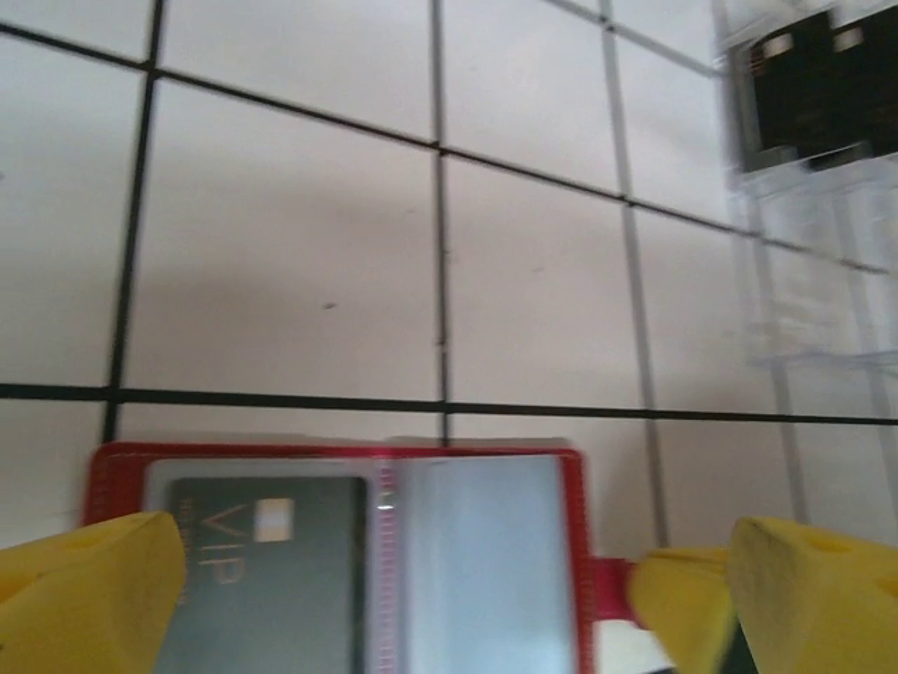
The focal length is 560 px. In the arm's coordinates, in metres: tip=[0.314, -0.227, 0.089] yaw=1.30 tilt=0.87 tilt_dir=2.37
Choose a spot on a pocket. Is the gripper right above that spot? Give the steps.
Pocket: pixel (477, 548)
Going straight down, the gripper lands at: (314, 521)
Error right in the image ≈ 0.056 m
Error up in the image ≈ -0.009 m
Image right, in the arm's axes = (cos(yaw), sin(yaw)) = (cos(1.30), sin(1.30)) = (0.267, 0.964)
Image up, in the arm's axes = (-sin(yaw), cos(yaw)) = (-0.964, 0.267)
Move = error right × image right + error up × image up = 0.056 × (0.267, 0.964) + (-0.009) × (-0.964, 0.267) = (0.024, 0.052) m
Goal = tip + move = (0.314, -0.227) + (0.024, 0.052) = (0.338, -0.175) m
Distance to move = √(0.024² + 0.052²) = 0.057 m
Lined up (within 0.02 m)? 0.057 ≥ 0.02, so no
